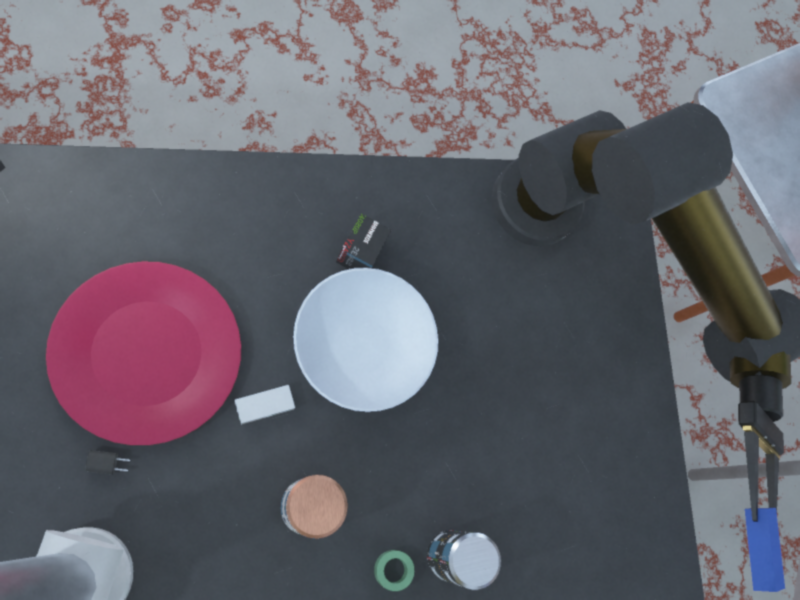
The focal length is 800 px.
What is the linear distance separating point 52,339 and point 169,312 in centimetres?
15.0

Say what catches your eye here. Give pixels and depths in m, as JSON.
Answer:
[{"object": "can", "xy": [464, 558], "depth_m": 0.975}, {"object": "block", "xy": [765, 551], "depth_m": 1.037}]

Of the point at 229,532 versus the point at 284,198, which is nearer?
the point at 229,532

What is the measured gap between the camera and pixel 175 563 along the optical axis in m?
1.020

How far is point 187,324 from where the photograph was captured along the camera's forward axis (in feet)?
3.583

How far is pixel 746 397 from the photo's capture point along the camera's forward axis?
3.729 ft

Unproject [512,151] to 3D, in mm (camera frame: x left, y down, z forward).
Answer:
(-282, -372, 2010)

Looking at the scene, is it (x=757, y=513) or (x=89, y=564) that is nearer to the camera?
(x=89, y=564)

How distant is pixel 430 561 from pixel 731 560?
111.3cm

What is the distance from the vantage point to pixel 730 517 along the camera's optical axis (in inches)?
74.38

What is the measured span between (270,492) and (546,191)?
547 mm

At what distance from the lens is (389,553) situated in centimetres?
105.8

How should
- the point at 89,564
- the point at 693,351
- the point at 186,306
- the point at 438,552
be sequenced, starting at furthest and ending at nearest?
the point at 693,351 > the point at 186,306 > the point at 438,552 > the point at 89,564

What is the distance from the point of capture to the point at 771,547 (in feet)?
3.393

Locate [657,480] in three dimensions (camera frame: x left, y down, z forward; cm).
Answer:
(-37.9, 26.6, 118.1)

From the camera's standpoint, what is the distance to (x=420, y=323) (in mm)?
1136

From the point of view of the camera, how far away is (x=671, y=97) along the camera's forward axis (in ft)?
7.054

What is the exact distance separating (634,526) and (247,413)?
57.5cm
